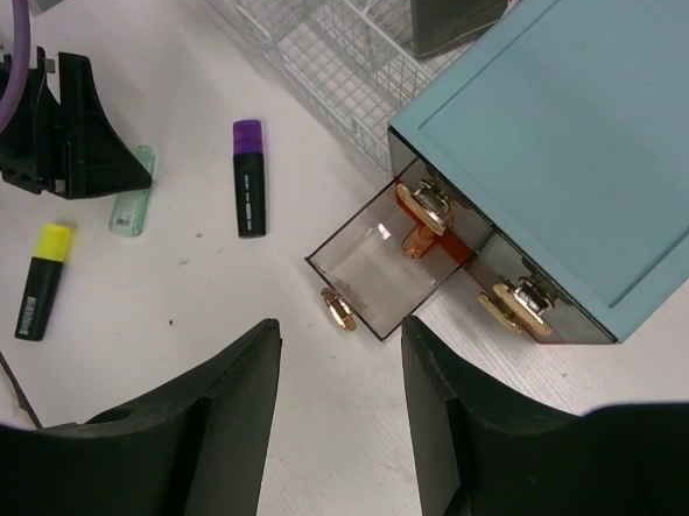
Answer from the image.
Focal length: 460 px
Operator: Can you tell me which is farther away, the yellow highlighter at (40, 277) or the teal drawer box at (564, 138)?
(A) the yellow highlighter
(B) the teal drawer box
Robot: (A) the yellow highlighter
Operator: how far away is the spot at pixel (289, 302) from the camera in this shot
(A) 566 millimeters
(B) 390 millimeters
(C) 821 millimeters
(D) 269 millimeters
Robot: (B) 390 millimeters
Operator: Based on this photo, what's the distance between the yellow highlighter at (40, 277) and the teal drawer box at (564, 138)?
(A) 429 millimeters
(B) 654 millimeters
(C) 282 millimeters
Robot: (A) 429 millimeters
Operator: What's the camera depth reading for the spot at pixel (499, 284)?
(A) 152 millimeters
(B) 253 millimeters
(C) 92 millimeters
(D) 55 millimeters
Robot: (B) 253 millimeters
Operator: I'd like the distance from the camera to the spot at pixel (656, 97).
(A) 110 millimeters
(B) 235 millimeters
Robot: (B) 235 millimeters
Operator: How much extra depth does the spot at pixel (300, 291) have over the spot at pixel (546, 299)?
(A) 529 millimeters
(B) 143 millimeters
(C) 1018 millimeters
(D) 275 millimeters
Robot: (B) 143 millimeters
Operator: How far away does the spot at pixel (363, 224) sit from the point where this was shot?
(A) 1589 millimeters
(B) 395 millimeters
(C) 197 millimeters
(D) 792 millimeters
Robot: (B) 395 millimeters
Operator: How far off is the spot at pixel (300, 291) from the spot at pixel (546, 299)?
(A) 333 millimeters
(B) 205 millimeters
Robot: (B) 205 millimeters
